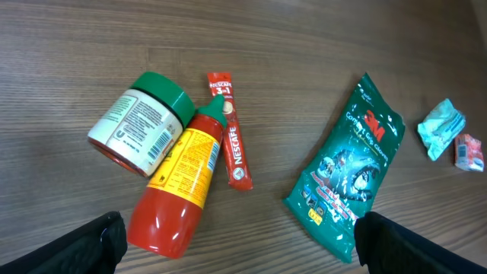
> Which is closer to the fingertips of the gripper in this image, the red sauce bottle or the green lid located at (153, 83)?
red sauce bottle
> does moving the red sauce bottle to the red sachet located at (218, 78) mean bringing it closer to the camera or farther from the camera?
farther
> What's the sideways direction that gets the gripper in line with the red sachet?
left
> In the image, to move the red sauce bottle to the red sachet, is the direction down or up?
up
